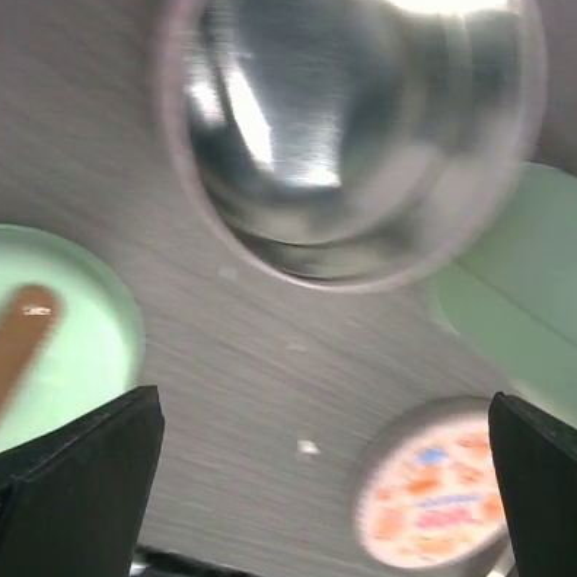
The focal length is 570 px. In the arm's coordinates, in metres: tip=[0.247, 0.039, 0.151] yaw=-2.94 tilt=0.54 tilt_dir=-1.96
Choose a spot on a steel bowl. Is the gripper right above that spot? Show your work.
Steel bowl: at (353, 121)
Spot straight below the gripper: (232, 247)
Gap right in the picture ≈ 0.058 m
Gap up in the picture ≈ 0.055 m
Picture right, in the arm's axes = (cos(yaw), sin(yaw)) = (cos(-2.94), sin(-2.94)) = (-0.980, -0.200)
Picture up, in the arm's axes = (-sin(yaw), cos(yaw)) = (0.200, -0.980)
Move = gap right · picture right + gap up · picture up = 0.058 · (-0.980, -0.200) + 0.055 · (0.200, -0.980) = (-0.046, -0.066) m
New position = tip + move = (0.247, 0.039) + (-0.046, -0.066) = (0.201, -0.027) m
Length of the move = √((-0.046)² + (-0.066)²) = 0.080 m
Lined up (within 0.02 m)? 0.080 ≥ 0.02, so no
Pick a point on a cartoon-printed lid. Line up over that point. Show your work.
Cartoon-printed lid: at (427, 510)
Spot straight below the gripper: (232, 247)
Gap right in the picture ≈ 0.117 m
Gap up in the picture ≈ -0.187 m
Picture right, in the arm's axes = (cos(yaw), sin(yaw)) = (cos(-2.94), sin(-2.94)) = (-0.980, -0.200)
Picture up, in the arm's axes = (-sin(yaw), cos(yaw)) = (0.200, -0.980)
Move = gap right · picture right + gap up · picture up = 0.117 · (-0.980, -0.200) + (-0.187) · (0.200, -0.980) = (-0.152, 0.160) m
New position = tip + move = (0.247, 0.039) + (-0.152, 0.160) = (0.095, 0.199) m
Length of the move = √((-0.152)² + 0.160²) = 0.221 m
Lined up already (within 0.02 m)? 0.221 ≥ 0.02, so no
